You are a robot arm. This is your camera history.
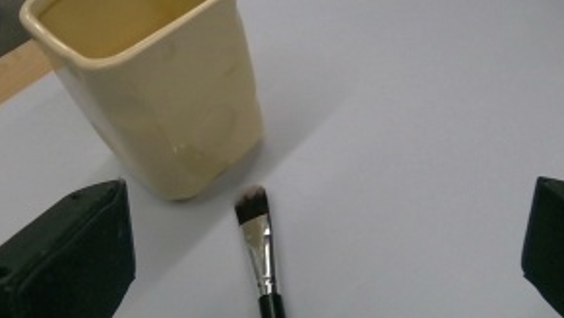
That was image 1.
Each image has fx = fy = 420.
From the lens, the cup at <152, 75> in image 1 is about 7.0 in away.
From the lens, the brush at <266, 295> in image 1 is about 8.1 in away.
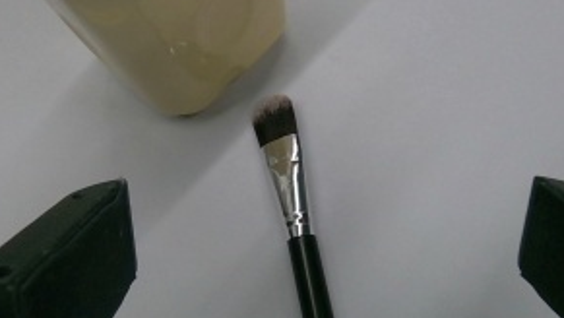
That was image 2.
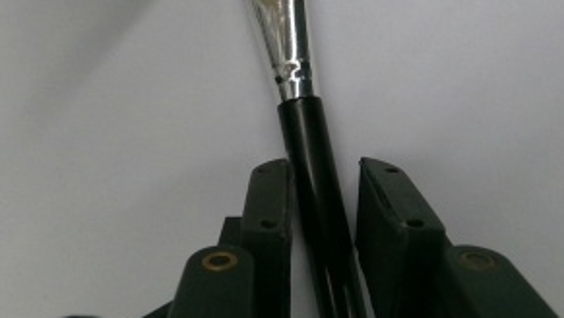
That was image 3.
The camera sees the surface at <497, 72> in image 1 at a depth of 11.4 in.
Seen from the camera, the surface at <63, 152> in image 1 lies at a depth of 11.4 in.
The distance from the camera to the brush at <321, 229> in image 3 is 3.6 in.
